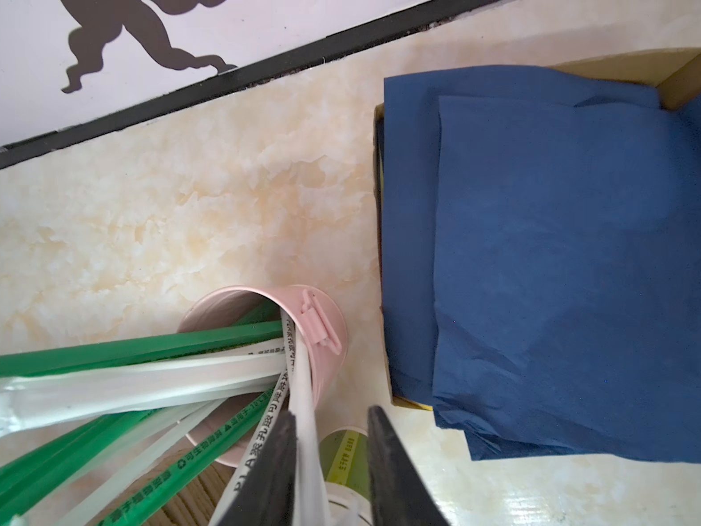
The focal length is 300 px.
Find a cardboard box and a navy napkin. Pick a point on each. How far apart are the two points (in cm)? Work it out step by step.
Cardboard box: at (682, 69), depth ≈ 19.6 cm
Navy napkin: at (584, 254), depth ≈ 18.8 cm
Difference across the image ≈ 13.3 cm
Depth difference = 19.6 - 18.8 = 0.8 cm
Distance = sqrt(difference across the image^2 + depth difference^2) = sqrt(13.3^2 + 0.8^2) = 13.3 cm
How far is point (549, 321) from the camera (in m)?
0.18
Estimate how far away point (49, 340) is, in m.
0.35
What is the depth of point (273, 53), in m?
0.34
